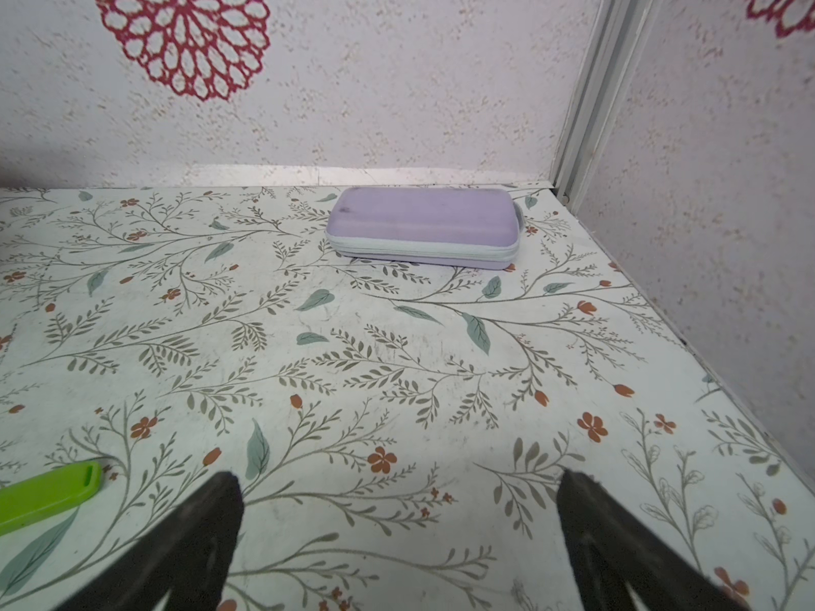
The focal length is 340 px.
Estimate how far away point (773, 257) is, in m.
0.261
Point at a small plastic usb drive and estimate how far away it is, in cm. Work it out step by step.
Location: (56, 491)
Opposite edges: (15, 483), (30, 523)
Size in pixels = sqrt((30 - 15)^2 + (523 - 483)^2) = 43 px
True size: about 2.1 cm
Distance = focal length * true size / size in pixels = 340 * 2.1 / 43 = 16.6 cm
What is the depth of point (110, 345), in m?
0.242
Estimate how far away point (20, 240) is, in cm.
32.6
